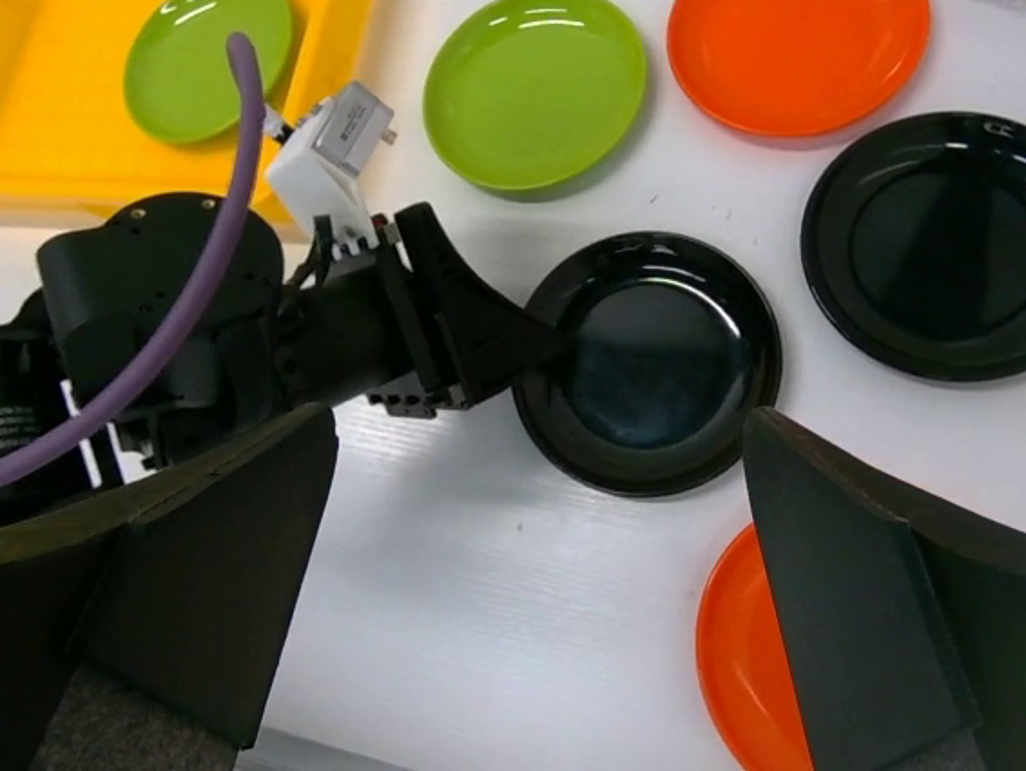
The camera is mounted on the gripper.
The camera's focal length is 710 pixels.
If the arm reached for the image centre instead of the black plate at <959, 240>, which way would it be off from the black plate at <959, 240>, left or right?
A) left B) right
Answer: A
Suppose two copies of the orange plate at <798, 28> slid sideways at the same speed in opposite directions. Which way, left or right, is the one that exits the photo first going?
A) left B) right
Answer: B
